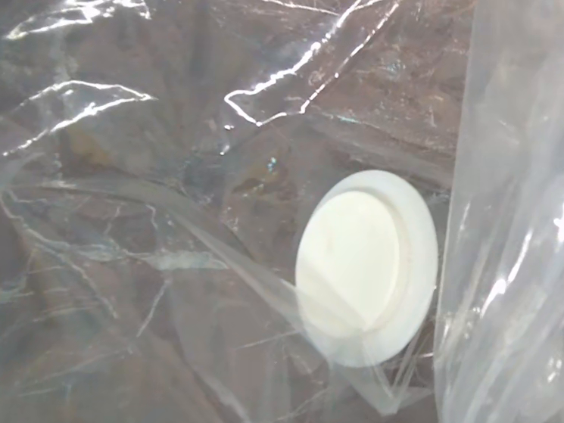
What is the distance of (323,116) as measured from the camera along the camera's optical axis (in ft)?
0.766

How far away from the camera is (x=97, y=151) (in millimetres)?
261

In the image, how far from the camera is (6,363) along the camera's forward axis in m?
0.232

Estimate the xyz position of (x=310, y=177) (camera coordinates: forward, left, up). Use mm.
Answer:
(223, -14, 13)

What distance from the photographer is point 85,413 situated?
0.214 metres

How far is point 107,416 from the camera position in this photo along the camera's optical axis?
21.0 cm

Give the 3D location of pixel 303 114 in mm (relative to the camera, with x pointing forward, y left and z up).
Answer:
(237, -11, 41)

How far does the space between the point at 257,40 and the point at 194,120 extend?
4.7 centimetres

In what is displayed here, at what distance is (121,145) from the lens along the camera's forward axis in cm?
25.9

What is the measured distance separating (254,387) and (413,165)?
10.0 centimetres

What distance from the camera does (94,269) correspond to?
0.237 m

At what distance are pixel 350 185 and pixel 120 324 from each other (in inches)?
3.90

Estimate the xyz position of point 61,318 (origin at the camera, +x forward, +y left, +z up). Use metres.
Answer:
(0.233, 0.077, -0.038)

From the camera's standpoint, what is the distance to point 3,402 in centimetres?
22.6

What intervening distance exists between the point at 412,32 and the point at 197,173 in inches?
4.52

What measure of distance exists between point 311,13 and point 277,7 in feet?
0.057

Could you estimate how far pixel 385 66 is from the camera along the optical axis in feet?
0.770
